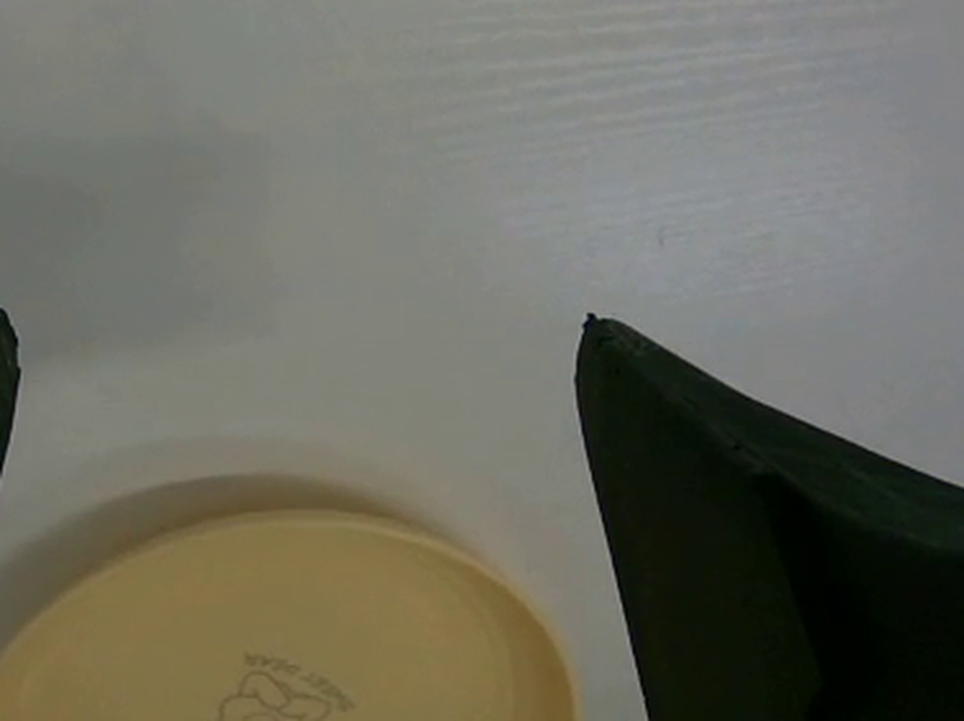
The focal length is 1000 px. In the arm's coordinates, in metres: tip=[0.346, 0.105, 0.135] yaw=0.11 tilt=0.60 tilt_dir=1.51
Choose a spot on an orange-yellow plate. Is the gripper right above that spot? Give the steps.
Orange-yellow plate: pixel (304, 668)
Where the gripper would land: (265, 158)
Gap right in the picture ~ 0.008 m
Gap up in the picture ~ -0.173 m
Picture right, in the arm's axes = (cos(yaw), sin(yaw)) = (cos(0.11), sin(0.11)) = (0.994, 0.110)
Picture up, in the arm's axes = (-sin(yaw), cos(yaw)) = (-0.110, 0.994)
Move = gap right * picture right + gap up * picture up = 0.008 * (0.994, 0.110) + (-0.173) * (-0.110, 0.994) = (0.027, -0.171) m
New position = tip + move = (0.346, 0.105) + (0.027, -0.171) = (0.373, -0.066) m
Length of the move = sqrt(0.027**2 + (-0.171)**2) = 0.173 m
Lined up (within 0.02 m)? 0.173 >= 0.02, so no
